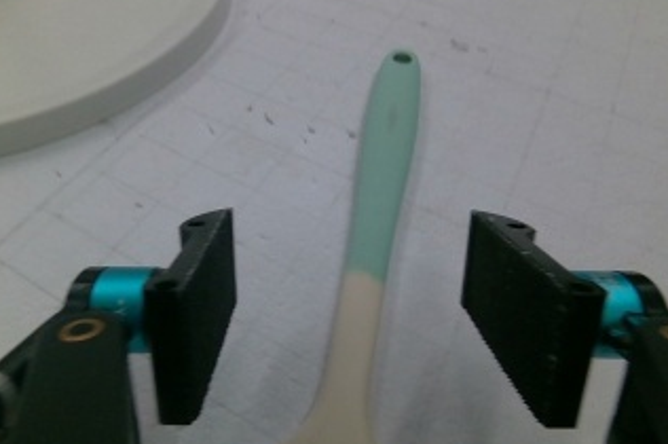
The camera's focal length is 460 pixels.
### To pick up the pale mint-green plastic utensil handle, how wide is it across?
0.6 inches

